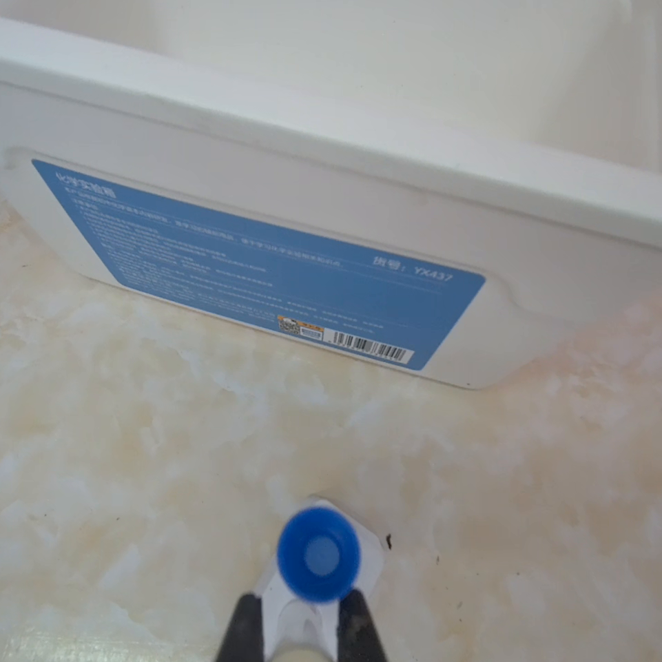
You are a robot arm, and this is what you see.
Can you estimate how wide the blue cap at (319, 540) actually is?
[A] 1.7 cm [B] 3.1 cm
[A] 1.7 cm
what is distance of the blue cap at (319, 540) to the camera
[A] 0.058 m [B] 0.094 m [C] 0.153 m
[B] 0.094 m
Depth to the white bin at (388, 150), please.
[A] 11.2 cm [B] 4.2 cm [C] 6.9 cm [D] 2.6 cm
[A] 11.2 cm
